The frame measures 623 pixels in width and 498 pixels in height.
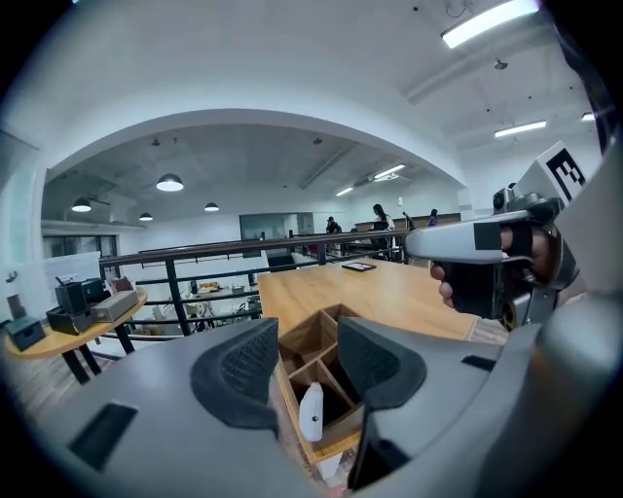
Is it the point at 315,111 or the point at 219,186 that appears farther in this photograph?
the point at 219,186

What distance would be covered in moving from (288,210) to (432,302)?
25.156 ft

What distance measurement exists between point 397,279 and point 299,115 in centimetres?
188.0

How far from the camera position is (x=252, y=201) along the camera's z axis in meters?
6.92

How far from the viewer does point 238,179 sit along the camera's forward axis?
5.81 metres

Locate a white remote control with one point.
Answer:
[310,411]

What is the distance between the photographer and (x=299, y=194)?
7.67 metres

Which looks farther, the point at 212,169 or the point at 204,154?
the point at 212,169

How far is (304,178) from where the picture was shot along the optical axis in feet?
22.23

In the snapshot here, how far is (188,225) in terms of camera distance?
6.00 meters

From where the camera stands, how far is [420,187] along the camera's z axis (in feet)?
17.48

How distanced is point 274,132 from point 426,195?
6.18 m

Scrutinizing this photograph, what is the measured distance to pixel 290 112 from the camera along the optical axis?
127.2cm

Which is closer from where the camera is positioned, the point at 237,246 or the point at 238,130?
the point at 237,246

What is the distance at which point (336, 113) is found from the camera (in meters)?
1.49

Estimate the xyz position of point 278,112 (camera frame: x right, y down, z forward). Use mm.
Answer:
(-367, -1462, 1241)

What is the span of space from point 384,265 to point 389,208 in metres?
6.77

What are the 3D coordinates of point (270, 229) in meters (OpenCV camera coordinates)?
(-2.324, -1.006, 7.800)
